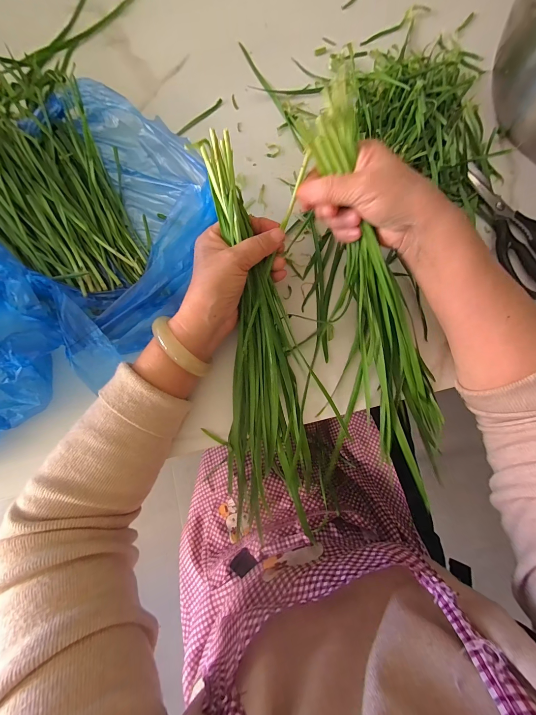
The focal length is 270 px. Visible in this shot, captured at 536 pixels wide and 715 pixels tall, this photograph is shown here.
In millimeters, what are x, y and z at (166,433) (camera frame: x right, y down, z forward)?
(-95, 71, 255)

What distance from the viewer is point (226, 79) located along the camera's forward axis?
1.245 feet

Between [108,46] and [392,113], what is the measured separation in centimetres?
41.2

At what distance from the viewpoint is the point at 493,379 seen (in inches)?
9.86

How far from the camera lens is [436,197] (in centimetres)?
21.4

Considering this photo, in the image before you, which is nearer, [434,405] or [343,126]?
[343,126]

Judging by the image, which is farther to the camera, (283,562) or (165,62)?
(165,62)

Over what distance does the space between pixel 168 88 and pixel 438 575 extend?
641mm

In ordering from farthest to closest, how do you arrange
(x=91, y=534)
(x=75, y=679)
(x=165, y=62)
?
(x=165, y=62), (x=91, y=534), (x=75, y=679)

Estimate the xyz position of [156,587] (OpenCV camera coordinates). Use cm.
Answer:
(-35.2, 72.7, 86.2)

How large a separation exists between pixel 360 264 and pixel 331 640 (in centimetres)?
31.5

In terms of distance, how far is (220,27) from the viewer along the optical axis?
1.305 ft

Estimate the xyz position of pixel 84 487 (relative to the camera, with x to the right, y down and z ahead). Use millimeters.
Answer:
(-148, 105, 221)

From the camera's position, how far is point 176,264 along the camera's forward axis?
280mm

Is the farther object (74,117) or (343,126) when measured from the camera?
(74,117)

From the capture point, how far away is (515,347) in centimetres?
23.7

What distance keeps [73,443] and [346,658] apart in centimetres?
26.0

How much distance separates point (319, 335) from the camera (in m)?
0.307

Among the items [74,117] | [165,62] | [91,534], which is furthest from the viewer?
[165,62]

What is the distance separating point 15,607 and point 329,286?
369mm

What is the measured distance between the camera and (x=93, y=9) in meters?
0.407

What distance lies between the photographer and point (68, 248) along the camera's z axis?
285 millimetres

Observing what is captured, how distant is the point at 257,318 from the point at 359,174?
15.0cm
